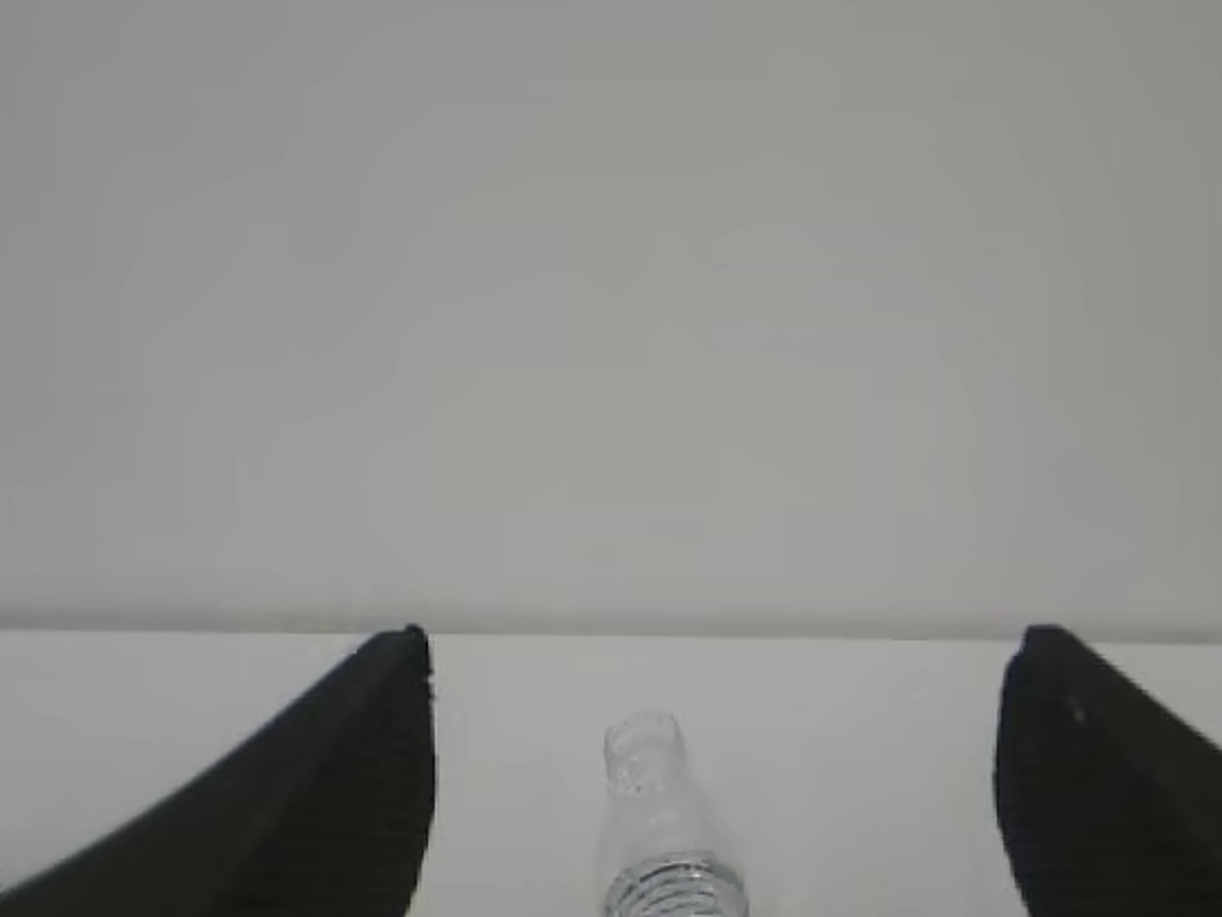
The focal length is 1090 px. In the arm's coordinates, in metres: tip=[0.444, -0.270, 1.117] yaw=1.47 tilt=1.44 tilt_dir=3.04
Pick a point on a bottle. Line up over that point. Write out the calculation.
Bottle: pixel (672, 889)
Spot straight below the gripper: below the image
Error right in the image ≈ -0.019 m
Error up in the image ≈ 0.174 m
Image right, in the arm's axes = (cos(yaw), sin(yaw)) = (cos(1.47), sin(1.47)) = (0.101, 0.995)
Image up, in the arm's axes = (-sin(yaw), cos(yaw)) = (-0.995, 0.101)
Move = error right · image right + error up · image up = -0.019 · (0.101, 0.995) + 0.174 · (-0.995, 0.101) = (-0.175, -0.001) m
Target = tip + move = (0.444, -0.270) + (-0.175, -0.001) = (0.269, -0.271) m
Distance to move = √((-0.175)² + (-0.001)²) = 0.175 m
Lined up already (within 0.02 m)? 0.175 ≥ 0.02, so no
